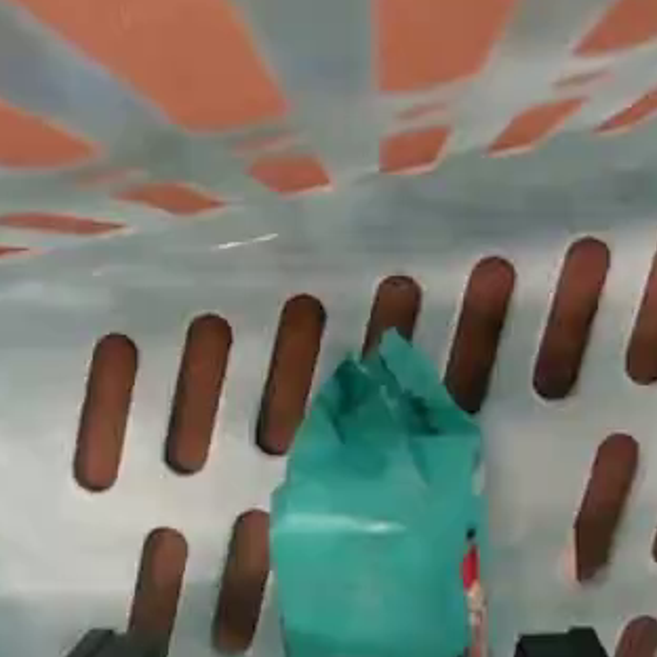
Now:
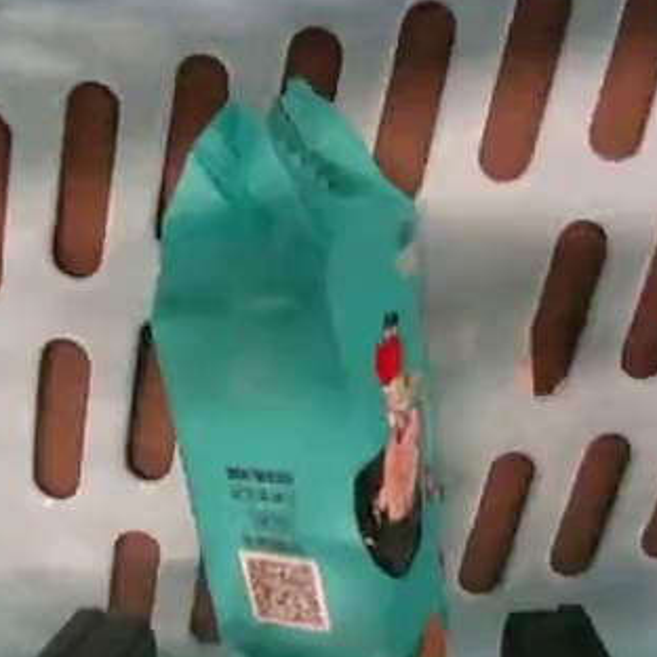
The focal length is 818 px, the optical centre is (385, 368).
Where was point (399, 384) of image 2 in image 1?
[476, 587]
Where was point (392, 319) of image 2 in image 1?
[472, 532]
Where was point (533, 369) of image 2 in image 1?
[576, 560]
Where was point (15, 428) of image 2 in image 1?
[115, 604]
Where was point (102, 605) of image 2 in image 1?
out of view
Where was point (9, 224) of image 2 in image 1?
[129, 429]
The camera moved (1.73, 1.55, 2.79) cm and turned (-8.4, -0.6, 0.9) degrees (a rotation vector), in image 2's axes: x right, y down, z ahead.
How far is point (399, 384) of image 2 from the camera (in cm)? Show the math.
In image 1: (476, 587)
Lens distortion: small
Without the rotation = (476, 587) rotated by (8.4, 0.6, -0.9) degrees = (484, 461)
Disparity in x = 484 - 399 = 85 px
Pixels from centre = 484 - 385 = 99 px
Depth = (focal length * move right - pixels from centre * move ahead) / disparity = (818 * 1.73 - 99 * 2.79) / 85 = (1415.14 - 276.21) / 85 = 1138.93 / 85 = 13.4 cm
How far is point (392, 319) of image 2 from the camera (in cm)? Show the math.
In image 1: (472, 532)
Lens distortion: small
Without the rotation = (472, 532) rotated by (8.4, 0.6, -0.9) degrees = (481, 409)
Disparity in y = 409 - 319 = 90 px
Pixels from centre = 409 - 368 = 41 px
Depth = (focal length * move down - pixels from centre * move ahead) / disparity = (818 * 1.55 - 41 * 2.79) / 90 = (1267.9 - 114.39) / 90 = 1153.51 / 90 = 12.8 cm
